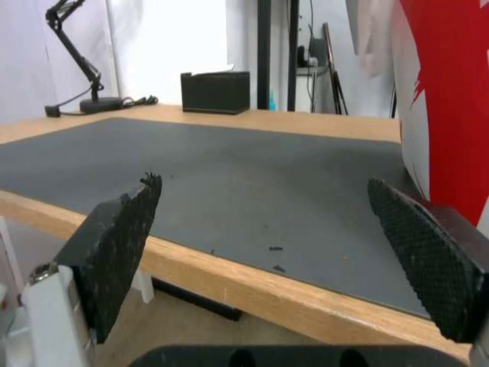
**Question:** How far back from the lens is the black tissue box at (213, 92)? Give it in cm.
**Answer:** I'd say 78.2 cm.

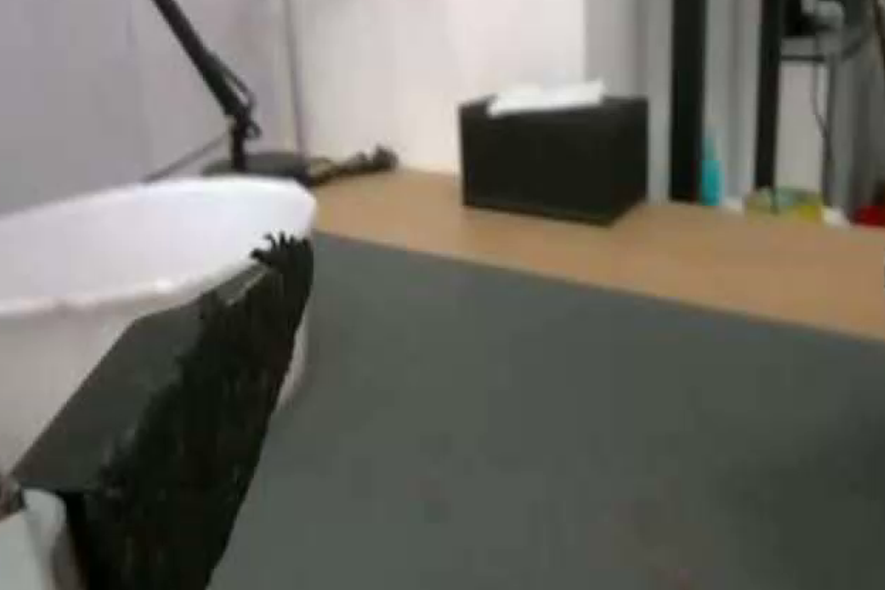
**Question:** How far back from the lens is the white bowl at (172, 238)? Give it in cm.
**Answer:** I'd say 53.5 cm.

